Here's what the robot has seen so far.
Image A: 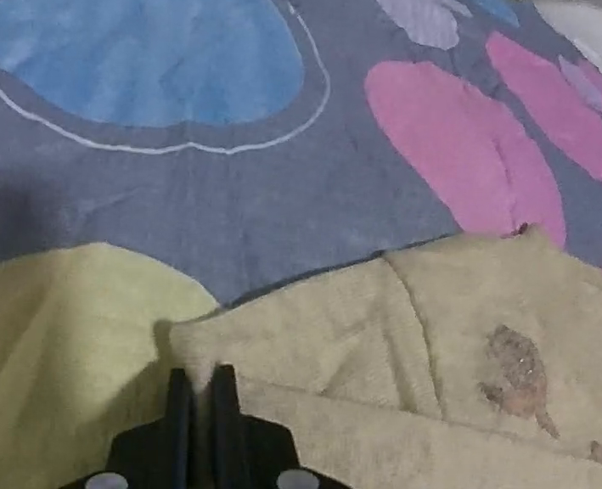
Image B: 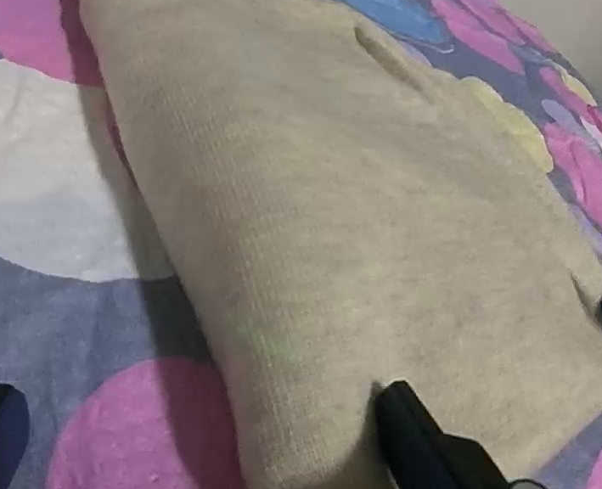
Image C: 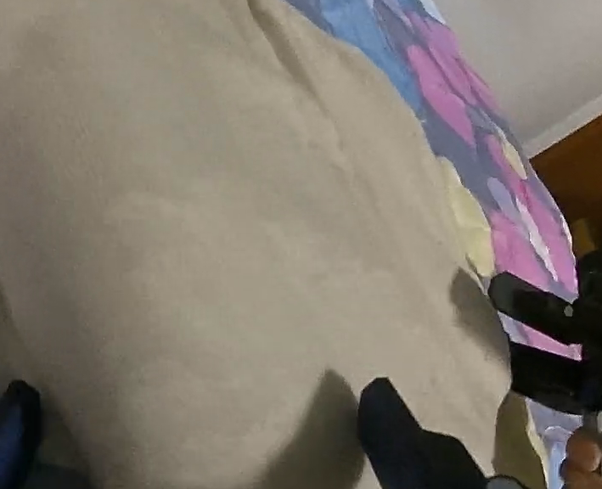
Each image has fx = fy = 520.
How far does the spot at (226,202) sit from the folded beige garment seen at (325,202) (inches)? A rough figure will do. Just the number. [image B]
1
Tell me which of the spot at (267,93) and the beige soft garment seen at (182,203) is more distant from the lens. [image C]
spot at (267,93)
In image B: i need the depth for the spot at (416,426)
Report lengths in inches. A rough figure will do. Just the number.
4
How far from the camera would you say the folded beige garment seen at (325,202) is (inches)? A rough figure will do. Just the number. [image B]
6
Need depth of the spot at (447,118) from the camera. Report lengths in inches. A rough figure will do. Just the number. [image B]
10
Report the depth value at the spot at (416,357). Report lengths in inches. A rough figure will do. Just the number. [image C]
7
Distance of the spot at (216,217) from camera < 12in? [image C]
Yep.
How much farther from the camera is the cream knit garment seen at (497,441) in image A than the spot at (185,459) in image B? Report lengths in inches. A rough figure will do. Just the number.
1
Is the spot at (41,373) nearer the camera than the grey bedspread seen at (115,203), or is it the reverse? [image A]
spot at (41,373)
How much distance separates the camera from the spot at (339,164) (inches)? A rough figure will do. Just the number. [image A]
7
